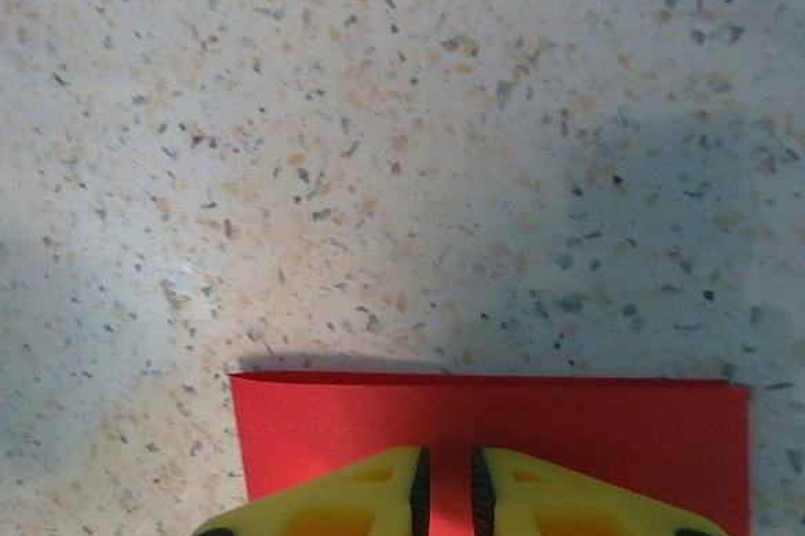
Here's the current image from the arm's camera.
Prompt: How far is the red sheet at pixel (666,440) laterally from where the fingertips are? Answer in a sentence.
Response: Centering the tool tip on the red sheet at pixel (666,440) calls for a sideways translation of 3.4 cm to the right.

Prompt: Based on the hand-eye camera, up or down to aim at the red sheet at pixel (666,440)? Answer in a sentence.
Response: To line up on the red sheet at pixel (666,440), the camera view shows the gripper should go up.

